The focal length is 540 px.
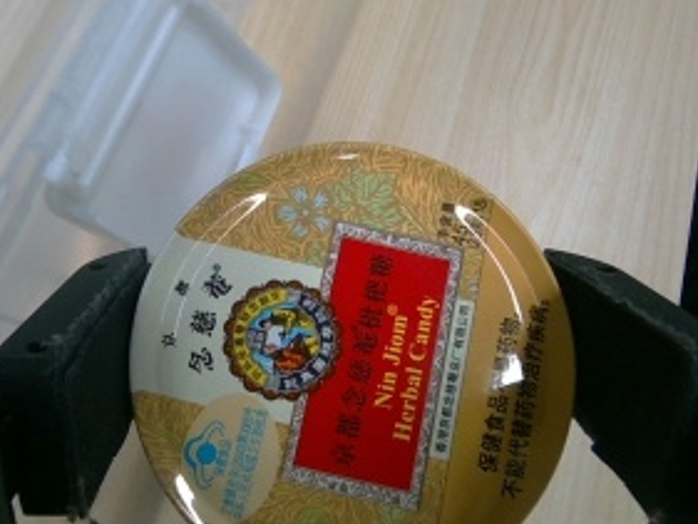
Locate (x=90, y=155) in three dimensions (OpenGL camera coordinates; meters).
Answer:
(-0.058, 0.024, -0.115)

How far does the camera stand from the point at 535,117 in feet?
0.79

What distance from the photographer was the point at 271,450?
7.8 centimetres

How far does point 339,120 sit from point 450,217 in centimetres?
15.4

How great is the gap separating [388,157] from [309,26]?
179 mm

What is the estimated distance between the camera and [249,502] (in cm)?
7.7

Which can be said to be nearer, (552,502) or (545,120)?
(552,502)

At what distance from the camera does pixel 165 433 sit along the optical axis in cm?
7.8

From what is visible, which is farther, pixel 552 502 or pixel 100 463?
pixel 552 502

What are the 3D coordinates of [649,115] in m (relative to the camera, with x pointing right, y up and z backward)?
(0.131, 0.064, -0.247)

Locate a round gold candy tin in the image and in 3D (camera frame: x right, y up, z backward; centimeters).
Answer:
(349,348), at (0.0, -1.3, -8.0)

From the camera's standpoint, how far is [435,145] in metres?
0.23

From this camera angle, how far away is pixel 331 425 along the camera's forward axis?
7.9cm

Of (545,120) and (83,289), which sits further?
(545,120)

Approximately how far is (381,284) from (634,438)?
41mm

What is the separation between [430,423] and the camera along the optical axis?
0.08m

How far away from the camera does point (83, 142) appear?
111mm

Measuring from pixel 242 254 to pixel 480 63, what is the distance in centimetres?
19.9
